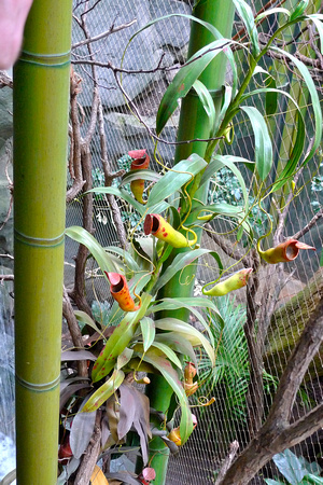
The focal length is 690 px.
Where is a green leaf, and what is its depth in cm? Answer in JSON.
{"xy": [297, 139], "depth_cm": 154.6}
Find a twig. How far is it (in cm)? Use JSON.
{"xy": [109, 181], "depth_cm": 181.5}
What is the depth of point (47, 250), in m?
1.200
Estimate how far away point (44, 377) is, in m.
1.273
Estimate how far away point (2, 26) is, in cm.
87.4
